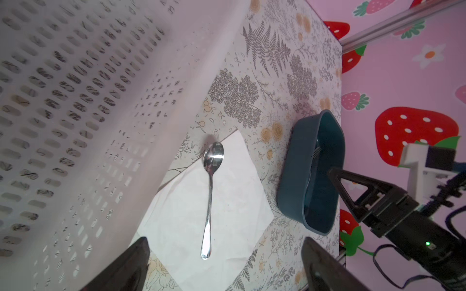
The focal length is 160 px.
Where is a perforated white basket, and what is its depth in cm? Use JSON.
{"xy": [109, 68], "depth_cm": 17.6}
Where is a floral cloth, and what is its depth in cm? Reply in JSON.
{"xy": [277, 81], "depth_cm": 35.5}
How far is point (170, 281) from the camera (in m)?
0.214
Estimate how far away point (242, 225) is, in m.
0.291
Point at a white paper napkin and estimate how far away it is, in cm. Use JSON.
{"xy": [172, 225], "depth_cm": 21.4}
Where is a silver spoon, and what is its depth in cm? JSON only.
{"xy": [214, 153], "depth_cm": 23.4}
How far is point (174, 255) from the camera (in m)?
0.216
